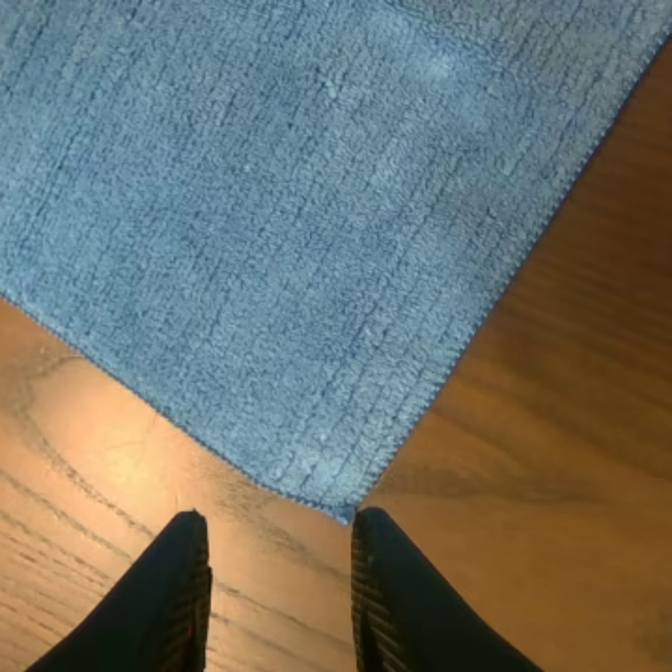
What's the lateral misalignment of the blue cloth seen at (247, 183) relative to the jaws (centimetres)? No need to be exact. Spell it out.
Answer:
One centimetre to the left
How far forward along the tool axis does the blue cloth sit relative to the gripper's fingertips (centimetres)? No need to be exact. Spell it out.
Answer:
Thirteen centimetres
